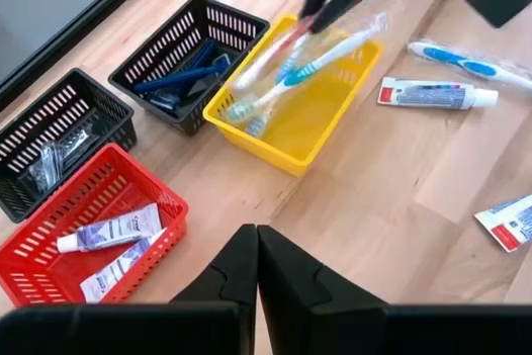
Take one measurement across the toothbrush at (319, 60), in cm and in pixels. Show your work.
Actual span ≈ 17.2 cm
Endpoints: (229, 118), (386, 18)
Span in the image = sqrt((386 - 229)^2 + (118 - 18)^2) = 186 px
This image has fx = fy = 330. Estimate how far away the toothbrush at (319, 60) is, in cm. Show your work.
Depth = focal length * actual span / span in the image = 330 * 17.2 / 186 = 30.5 cm
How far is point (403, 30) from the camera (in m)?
0.388
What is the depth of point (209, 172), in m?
0.349
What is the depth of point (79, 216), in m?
0.328
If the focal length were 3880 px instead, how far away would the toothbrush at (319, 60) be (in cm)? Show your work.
Depth = focal length * actual span / span in the image = 3880 * 17.2 / 186 = 358.8 cm
